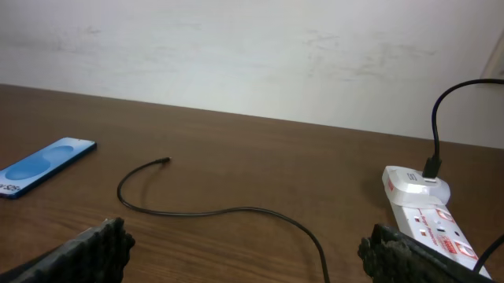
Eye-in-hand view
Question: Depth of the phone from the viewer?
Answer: ~0.384m

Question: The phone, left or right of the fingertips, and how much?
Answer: left 0.340m

